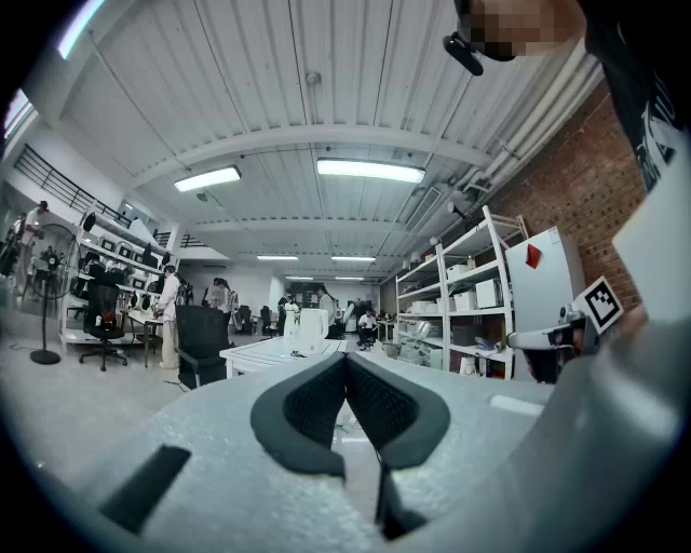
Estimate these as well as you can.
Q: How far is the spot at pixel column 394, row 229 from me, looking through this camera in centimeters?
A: 343cm.
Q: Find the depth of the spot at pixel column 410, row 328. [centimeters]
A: 295cm.
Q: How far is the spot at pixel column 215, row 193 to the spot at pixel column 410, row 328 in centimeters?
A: 456cm.
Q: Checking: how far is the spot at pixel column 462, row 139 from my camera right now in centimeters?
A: 141cm.
